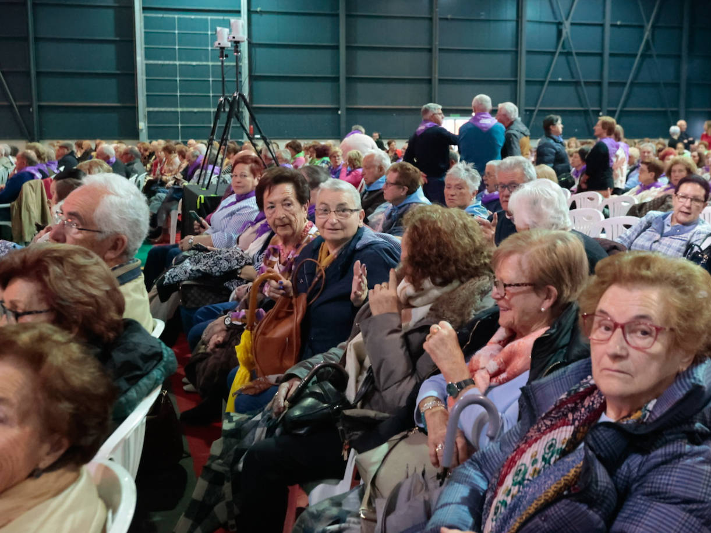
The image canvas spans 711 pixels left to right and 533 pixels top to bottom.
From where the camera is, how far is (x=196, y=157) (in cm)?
976

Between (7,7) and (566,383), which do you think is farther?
(7,7)

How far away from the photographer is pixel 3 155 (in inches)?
474

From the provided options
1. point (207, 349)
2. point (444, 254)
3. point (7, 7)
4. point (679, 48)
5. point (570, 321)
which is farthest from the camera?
point (679, 48)

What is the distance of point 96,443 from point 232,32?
19.0ft

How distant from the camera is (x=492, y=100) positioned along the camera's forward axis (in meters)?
18.6

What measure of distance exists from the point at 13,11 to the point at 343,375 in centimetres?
1689

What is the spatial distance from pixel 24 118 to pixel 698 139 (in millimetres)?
16527

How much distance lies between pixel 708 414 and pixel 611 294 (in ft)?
0.96

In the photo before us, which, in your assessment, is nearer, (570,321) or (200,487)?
(570,321)

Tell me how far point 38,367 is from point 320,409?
1.09 meters

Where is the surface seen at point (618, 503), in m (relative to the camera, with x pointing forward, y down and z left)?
(1.31, 0.41, -0.45)

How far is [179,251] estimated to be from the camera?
5.34 metres

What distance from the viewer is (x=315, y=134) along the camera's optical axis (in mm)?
17925

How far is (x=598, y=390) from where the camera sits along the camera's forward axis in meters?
1.50

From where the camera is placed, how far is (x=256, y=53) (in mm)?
17352

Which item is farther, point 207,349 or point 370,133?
point 370,133

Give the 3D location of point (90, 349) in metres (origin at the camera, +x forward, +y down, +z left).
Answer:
(1.84, 0.20, 0.64)

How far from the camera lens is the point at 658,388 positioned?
1.40 meters

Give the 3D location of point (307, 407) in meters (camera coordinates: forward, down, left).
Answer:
(2.31, 0.43, 0.15)

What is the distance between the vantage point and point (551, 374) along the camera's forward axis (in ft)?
5.43

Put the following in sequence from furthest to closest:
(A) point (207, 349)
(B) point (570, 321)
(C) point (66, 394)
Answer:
(A) point (207, 349), (B) point (570, 321), (C) point (66, 394)

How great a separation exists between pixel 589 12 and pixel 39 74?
1313cm
